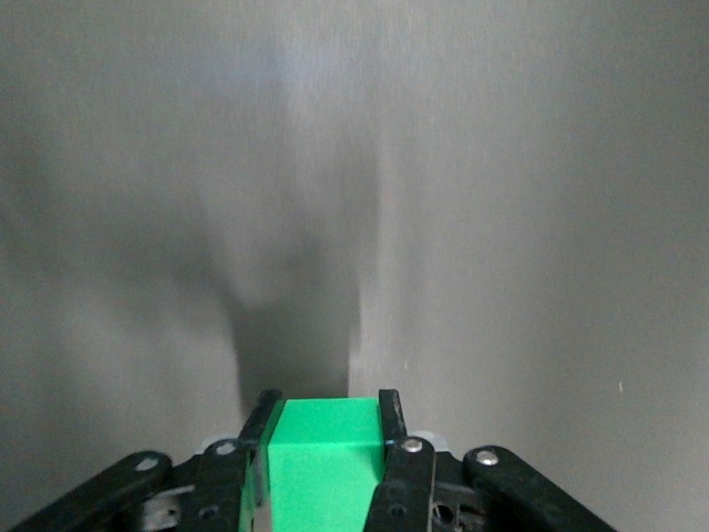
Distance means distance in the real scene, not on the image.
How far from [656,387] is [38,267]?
28.9 cm

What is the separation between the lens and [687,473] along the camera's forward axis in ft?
0.803

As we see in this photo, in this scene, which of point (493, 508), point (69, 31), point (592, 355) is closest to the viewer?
point (493, 508)

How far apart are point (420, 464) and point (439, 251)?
9.5 centimetres

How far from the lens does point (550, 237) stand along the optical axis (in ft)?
0.622

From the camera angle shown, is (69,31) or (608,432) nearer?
(69,31)

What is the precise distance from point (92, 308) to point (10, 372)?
0.133ft

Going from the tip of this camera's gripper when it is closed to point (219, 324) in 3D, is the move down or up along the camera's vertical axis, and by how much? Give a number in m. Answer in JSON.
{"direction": "up", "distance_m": 0.041}

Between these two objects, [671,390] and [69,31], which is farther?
[671,390]

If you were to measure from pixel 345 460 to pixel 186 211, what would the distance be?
10.4 centimetres

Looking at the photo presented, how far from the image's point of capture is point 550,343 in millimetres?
205

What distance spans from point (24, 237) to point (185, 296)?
0.058m

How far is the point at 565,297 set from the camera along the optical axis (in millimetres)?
199

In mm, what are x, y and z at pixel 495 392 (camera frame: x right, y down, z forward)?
(67, 59, 207)

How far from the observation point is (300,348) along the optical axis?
183mm

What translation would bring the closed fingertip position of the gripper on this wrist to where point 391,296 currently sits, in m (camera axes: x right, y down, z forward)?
(0.025, -0.051, 0.019)

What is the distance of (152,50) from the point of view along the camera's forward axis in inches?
5.62

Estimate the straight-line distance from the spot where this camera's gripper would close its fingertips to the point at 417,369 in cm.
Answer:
5.1

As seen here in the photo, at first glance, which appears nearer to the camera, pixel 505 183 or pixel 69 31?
pixel 69 31

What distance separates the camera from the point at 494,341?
0.653 feet

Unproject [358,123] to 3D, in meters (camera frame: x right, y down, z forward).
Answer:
(0.000, -0.055, 0.161)

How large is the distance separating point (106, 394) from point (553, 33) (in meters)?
0.228

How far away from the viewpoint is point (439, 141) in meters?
0.169

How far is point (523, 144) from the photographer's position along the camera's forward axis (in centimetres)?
17.5

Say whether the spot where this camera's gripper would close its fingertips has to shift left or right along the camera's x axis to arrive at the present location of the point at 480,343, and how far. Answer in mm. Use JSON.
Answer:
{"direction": "right", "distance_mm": 67}

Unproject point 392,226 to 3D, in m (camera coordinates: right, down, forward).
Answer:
(0.014, -0.018, 0.175)

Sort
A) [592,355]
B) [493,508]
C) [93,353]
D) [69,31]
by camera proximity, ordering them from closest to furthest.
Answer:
[493,508], [69,31], [93,353], [592,355]
